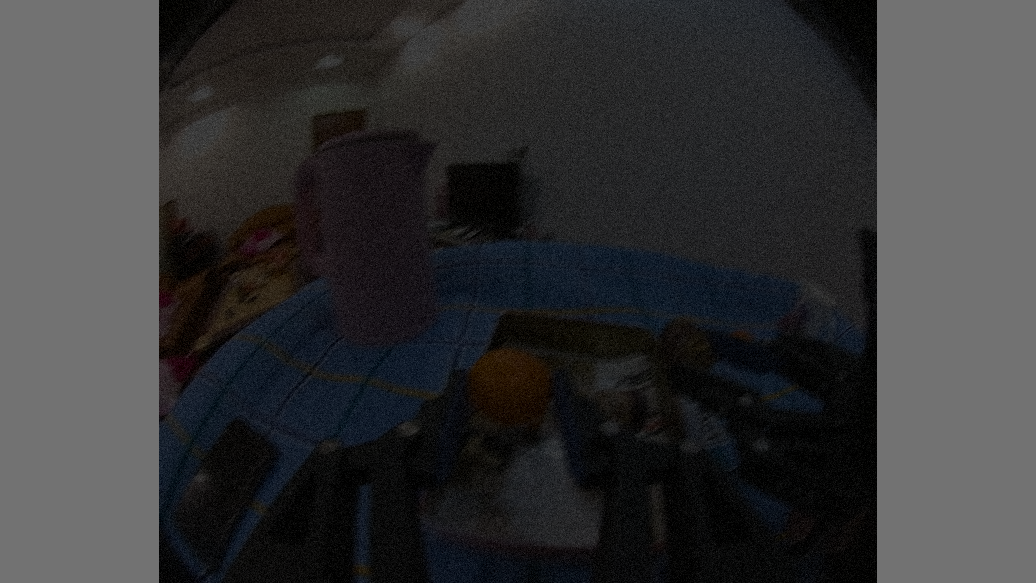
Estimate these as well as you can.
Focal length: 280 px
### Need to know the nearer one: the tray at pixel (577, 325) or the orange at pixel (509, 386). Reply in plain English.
The closer one is the orange.

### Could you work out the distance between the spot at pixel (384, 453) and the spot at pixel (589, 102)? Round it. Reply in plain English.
Somewhere around 172 centimetres.

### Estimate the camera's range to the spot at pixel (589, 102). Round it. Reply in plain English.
Approximately 119 centimetres.

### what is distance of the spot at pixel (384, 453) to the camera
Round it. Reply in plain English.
The spot at pixel (384, 453) sits about 6 centimetres away.

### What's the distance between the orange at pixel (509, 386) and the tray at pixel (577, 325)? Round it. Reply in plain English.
That's roughly 15 centimetres.

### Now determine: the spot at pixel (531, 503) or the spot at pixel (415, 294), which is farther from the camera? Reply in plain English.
The spot at pixel (415, 294) lies farther out.

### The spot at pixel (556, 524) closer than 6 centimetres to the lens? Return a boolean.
false

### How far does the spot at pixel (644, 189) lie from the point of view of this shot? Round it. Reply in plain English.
It's 121 centimetres away.

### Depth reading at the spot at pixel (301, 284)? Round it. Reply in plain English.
It's roughly 119 centimetres from the lens.

